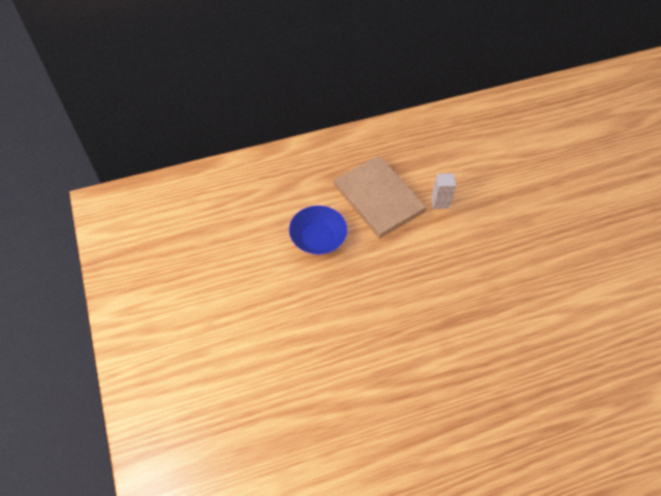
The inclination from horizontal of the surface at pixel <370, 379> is 0°.
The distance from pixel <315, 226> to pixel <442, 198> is 20.5cm.
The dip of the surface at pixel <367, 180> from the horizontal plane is 0°.
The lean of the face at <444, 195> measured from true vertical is 0°.
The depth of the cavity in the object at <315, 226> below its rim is 2.0cm.
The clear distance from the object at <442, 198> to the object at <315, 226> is 14.8cm.
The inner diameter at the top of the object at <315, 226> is 8.8cm.
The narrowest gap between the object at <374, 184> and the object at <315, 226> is 3.4cm.
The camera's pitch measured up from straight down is 31°.
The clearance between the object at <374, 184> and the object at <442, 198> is 1.5cm.
